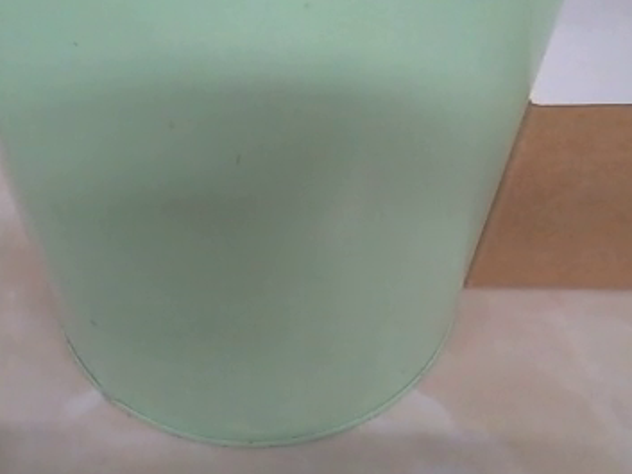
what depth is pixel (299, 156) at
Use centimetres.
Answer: approximately 9.4 centimetres
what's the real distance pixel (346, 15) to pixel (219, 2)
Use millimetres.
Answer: approximately 14 millimetres
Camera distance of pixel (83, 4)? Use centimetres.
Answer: approximately 7.7 centimetres
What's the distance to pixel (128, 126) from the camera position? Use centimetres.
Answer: approximately 8.9 centimetres
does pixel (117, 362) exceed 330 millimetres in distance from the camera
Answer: no
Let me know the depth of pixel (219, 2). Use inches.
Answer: approximately 3.0 inches
